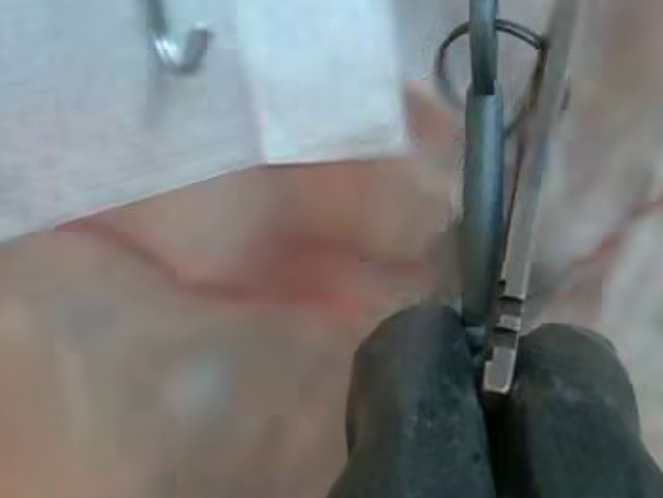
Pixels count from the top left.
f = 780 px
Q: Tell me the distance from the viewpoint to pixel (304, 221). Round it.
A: 16 cm.
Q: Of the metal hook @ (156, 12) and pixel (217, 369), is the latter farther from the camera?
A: Yes.
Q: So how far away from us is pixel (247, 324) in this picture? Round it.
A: 16 cm.
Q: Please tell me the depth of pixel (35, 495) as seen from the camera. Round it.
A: 14 cm.
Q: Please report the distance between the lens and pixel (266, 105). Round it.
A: 15 cm.
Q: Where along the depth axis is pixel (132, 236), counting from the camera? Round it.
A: 14 cm.
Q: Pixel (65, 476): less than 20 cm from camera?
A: Yes.
